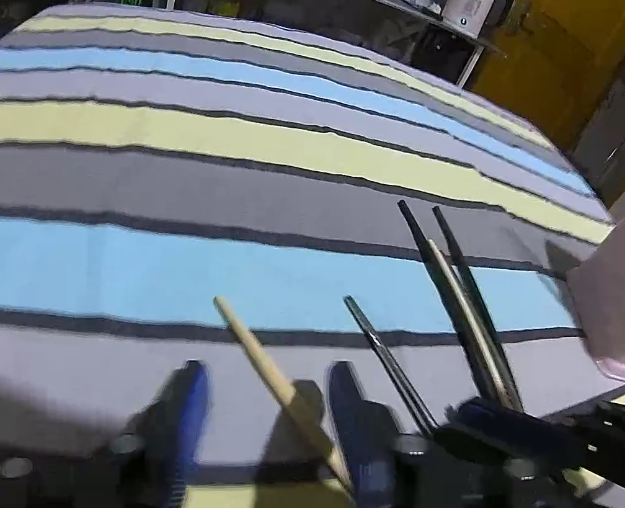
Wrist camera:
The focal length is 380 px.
* **depth to point (145,132):** 0.194 metres
* **3D dist point (199,345) to point (320,74):** 0.289 metres
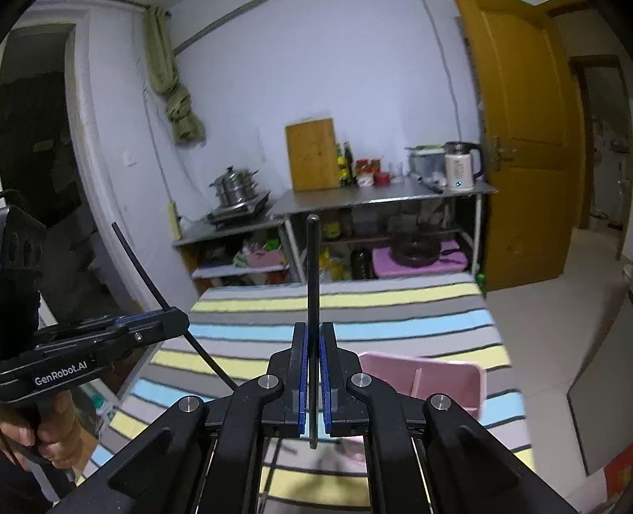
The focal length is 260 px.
* **depth to point (371,383):** 0.075 metres
* **3D dist point (371,383) to point (298,96):** 1.680 metres
